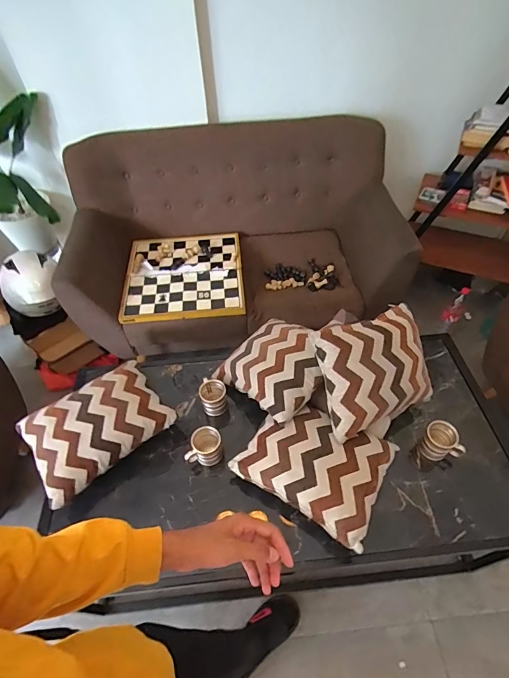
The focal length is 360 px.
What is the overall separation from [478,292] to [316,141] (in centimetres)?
117.6

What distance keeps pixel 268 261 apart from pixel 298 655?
1.47 meters

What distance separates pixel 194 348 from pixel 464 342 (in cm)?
127.2

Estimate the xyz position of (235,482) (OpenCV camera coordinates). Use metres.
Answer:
(-0.052, 0.396, 1.008)

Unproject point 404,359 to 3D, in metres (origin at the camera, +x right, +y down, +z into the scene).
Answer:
(0.377, 0.051, 0.918)

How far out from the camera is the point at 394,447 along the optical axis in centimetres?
92.7

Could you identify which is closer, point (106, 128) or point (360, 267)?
point (360, 267)

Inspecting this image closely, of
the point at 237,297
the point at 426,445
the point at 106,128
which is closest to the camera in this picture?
the point at 426,445

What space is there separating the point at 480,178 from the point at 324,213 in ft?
2.22

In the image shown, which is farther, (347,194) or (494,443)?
(347,194)

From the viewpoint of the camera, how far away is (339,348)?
85.7 centimetres

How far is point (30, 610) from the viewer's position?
14.72 inches

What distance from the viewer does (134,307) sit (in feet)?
4.94

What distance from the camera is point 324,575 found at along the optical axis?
3.958ft

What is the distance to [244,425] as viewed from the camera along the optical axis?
1118mm

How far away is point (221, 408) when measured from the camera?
108.5 cm

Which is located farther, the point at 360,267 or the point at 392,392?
the point at 360,267

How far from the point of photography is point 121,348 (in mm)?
1595

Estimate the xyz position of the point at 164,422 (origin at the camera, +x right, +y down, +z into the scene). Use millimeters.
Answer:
(-243, 225, 984)

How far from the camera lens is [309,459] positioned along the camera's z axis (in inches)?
33.75

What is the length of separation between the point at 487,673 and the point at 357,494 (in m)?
0.83

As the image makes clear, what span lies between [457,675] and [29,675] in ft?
4.37

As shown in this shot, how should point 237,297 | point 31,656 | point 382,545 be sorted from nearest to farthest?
point 31,656, point 382,545, point 237,297
